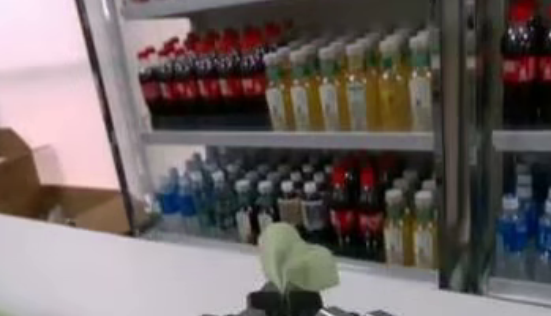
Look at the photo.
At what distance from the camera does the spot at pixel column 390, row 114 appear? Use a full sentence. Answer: In this image, the depth of the spot at pixel column 390, row 114 is roughly 1.18 meters.
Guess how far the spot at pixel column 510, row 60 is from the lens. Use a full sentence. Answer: The spot at pixel column 510, row 60 is at a depth of 1.02 meters.
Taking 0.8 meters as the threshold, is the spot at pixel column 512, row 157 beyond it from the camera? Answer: yep
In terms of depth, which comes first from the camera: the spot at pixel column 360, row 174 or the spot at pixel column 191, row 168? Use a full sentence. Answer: Looking at the spot at pixel column 360, row 174 and the spot at pixel column 191, row 168, what sits nearer the lens is the spot at pixel column 360, row 174.
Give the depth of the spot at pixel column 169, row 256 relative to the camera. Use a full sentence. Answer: The camera is separated from the spot at pixel column 169, row 256 by 0.60 meters.
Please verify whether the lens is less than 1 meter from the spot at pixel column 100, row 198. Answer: nope
